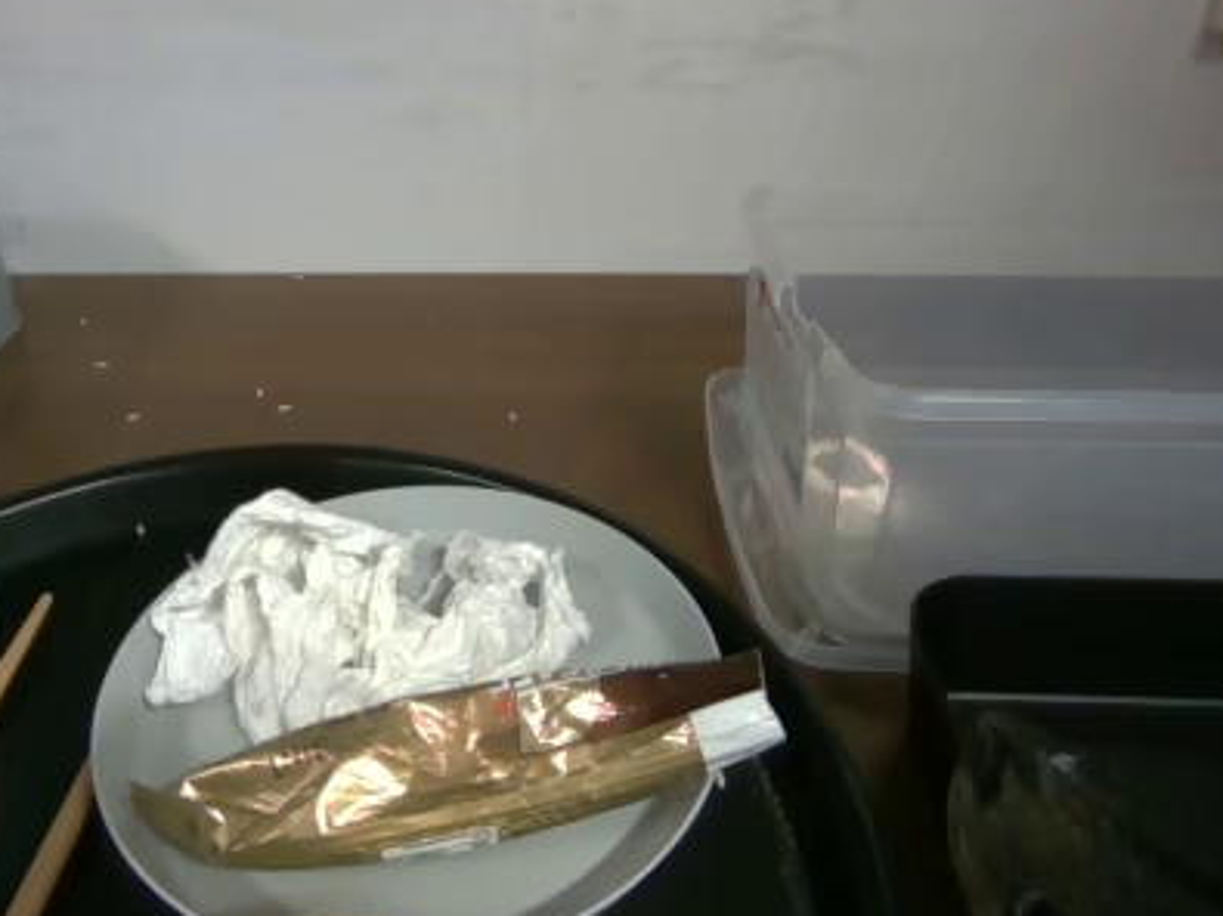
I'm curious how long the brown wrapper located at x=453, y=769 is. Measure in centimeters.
14.6 cm or so.

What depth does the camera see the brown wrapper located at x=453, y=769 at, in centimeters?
Close to 26.1 cm.

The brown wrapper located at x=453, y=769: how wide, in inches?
I'd estimate 1.5 in.

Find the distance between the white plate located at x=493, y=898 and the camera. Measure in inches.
Somewhere near 10.2 in.

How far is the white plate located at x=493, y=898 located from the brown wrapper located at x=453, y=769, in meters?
The distance is about 0.035 m.

